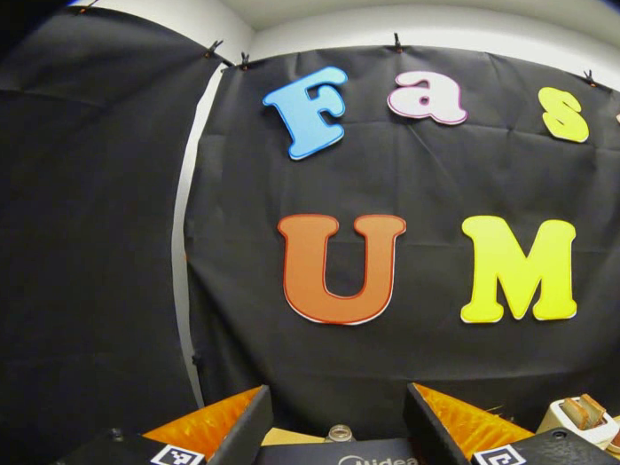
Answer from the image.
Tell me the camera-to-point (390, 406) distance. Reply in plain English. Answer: The depth is 0.540 m.
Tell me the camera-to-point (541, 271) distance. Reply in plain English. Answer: The depth is 0.506 m.
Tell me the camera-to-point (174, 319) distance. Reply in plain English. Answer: The depth is 0.662 m.
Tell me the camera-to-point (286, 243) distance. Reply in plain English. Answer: The depth is 0.692 m.
